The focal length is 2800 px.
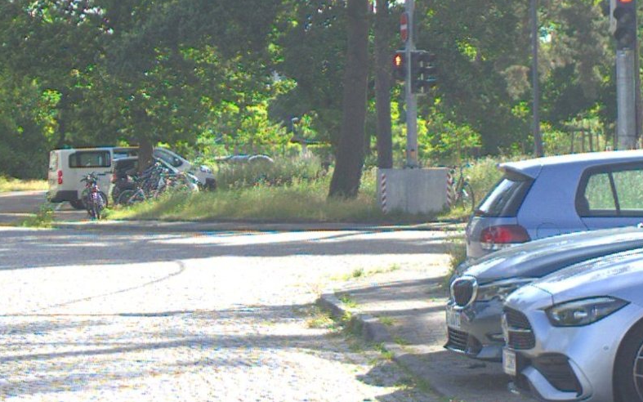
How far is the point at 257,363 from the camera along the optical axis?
20.0m

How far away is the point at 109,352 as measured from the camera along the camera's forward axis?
2085 cm

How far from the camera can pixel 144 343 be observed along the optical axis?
2186 centimetres

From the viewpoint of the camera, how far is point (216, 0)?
6201 cm

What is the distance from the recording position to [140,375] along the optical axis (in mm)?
18881

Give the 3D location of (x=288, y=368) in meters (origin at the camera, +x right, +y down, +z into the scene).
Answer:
(-0.24, 1.18, 19.78)

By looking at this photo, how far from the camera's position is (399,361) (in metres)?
20.9

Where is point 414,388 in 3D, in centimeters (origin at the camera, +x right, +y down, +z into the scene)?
(62, 124, 1875)

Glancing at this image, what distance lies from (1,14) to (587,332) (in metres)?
62.0

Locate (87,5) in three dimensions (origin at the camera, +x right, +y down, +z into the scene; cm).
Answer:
(-625, -522, 7489)

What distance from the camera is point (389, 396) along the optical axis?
58.3 feet

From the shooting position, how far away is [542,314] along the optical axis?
15664mm

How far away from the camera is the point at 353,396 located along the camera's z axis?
57.7ft
